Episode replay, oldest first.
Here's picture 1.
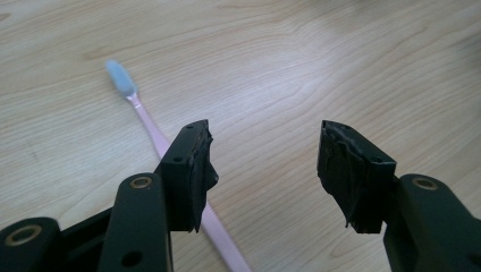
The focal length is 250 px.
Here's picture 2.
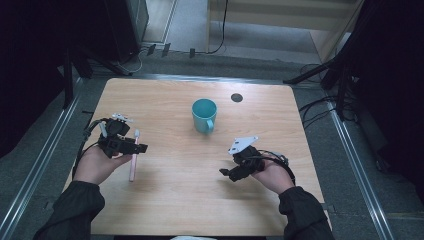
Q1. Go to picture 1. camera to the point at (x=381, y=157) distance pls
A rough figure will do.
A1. 74 millimetres

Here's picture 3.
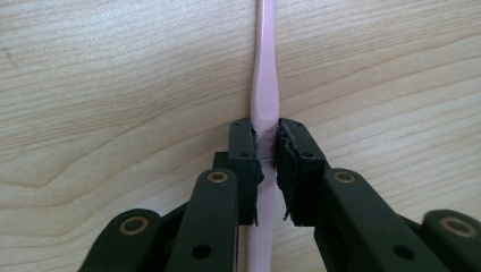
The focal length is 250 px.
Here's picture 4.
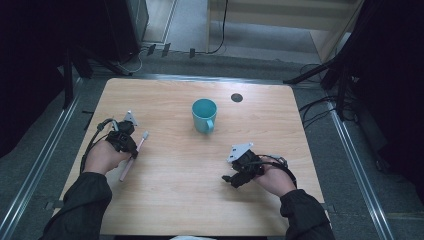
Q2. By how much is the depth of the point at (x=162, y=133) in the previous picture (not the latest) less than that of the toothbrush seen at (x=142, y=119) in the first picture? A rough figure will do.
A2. 82 millimetres

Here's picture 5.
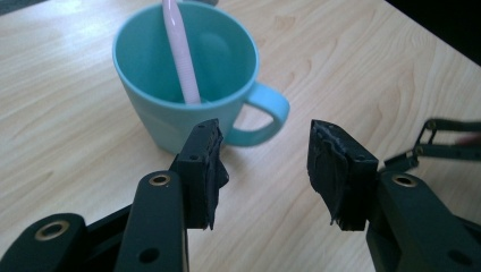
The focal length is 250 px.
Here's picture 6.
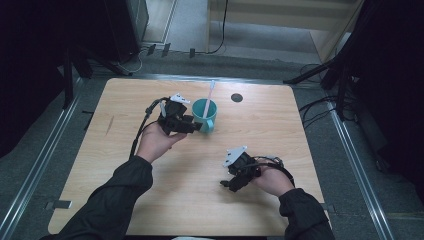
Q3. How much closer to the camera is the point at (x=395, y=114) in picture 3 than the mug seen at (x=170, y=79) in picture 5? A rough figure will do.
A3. 103 millimetres

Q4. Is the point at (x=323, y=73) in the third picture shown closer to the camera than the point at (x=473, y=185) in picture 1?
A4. yes

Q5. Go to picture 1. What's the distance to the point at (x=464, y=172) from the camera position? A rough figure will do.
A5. 228 millimetres

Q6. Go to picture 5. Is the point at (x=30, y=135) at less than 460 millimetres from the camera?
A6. yes

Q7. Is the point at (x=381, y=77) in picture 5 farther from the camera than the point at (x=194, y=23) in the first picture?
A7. yes

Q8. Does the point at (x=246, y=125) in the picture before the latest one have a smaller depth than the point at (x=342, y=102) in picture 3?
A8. no

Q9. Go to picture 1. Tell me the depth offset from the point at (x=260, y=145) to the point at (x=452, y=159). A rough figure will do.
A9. 30 millimetres

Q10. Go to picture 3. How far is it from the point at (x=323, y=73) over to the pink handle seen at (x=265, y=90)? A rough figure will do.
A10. 32 millimetres

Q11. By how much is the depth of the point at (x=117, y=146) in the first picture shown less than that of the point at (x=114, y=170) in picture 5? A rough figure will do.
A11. 30 millimetres

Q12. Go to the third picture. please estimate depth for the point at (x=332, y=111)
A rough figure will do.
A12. 111 millimetres

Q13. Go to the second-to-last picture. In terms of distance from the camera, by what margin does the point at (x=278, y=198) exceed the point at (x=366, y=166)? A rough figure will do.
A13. 153 millimetres

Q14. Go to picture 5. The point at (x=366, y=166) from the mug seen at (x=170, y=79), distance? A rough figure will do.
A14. 185 millimetres

